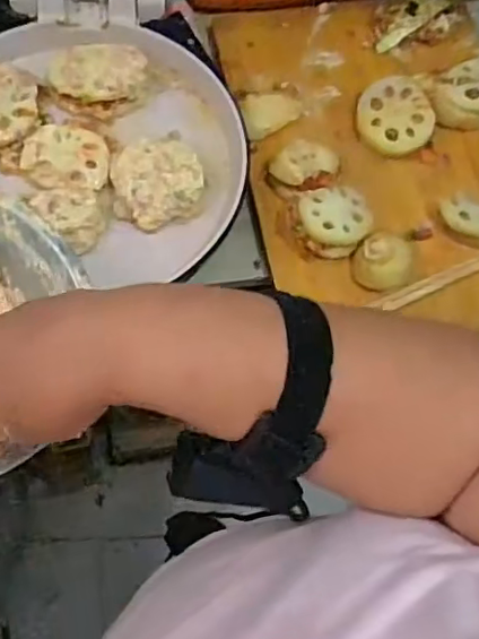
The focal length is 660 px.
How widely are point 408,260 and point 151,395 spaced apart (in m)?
0.312

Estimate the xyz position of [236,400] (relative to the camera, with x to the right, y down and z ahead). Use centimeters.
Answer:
(-0.2, 3.8, 30.7)

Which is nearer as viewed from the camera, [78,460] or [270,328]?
[270,328]

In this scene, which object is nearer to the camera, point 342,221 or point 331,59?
point 342,221

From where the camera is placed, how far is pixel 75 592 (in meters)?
0.930

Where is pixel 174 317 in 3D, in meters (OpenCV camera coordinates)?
(-0.031, -0.001, 0.310)

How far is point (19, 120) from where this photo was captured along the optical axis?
54.0cm

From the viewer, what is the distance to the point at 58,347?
30.9cm

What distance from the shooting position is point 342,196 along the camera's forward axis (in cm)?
55.0

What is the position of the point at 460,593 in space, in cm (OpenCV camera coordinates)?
(8.4, 10.5, 25.9)

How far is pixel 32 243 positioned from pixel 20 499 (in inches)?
23.65

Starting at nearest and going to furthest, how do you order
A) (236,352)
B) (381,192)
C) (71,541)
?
1. (236,352)
2. (381,192)
3. (71,541)

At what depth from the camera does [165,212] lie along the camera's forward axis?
0.529 metres

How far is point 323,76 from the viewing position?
0.620 metres

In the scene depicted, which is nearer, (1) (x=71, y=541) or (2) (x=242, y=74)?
(2) (x=242, y=74)

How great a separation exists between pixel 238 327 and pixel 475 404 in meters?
0.119

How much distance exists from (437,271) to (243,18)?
315mm

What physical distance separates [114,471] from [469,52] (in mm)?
701

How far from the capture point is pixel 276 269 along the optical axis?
1.817 ft

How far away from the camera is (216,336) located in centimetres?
30.7

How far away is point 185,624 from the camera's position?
1.169ft

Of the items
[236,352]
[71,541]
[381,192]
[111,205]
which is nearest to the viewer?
[236,352]

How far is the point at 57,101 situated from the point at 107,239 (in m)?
0.135
